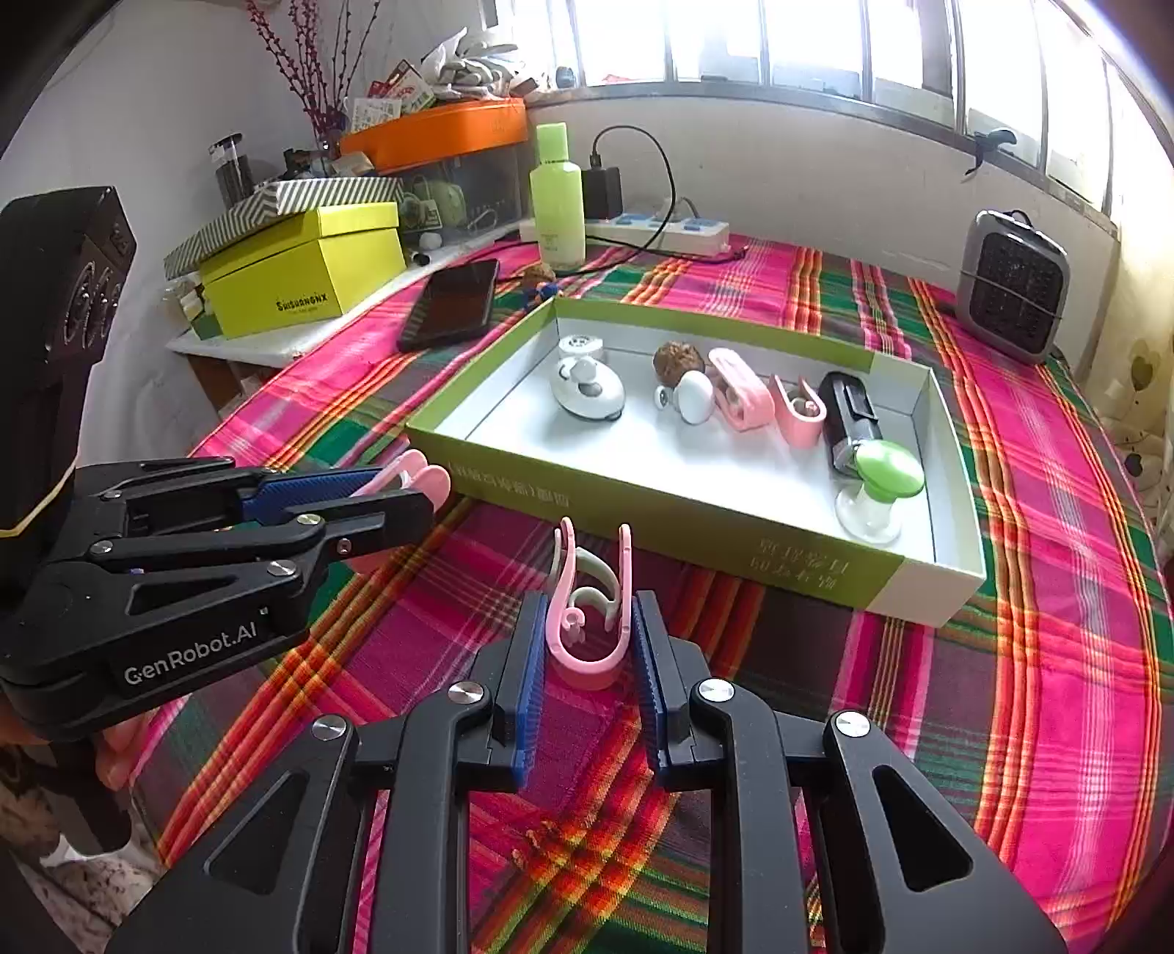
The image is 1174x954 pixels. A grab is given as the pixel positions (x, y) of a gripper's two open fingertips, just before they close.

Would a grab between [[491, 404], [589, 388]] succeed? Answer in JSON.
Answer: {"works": false, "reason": "finger_hits_object"}

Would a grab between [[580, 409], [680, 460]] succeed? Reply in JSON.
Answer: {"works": false, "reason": "finger_hits_object"}

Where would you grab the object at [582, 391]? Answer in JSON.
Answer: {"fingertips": [[536, 440], [629, 368]]}

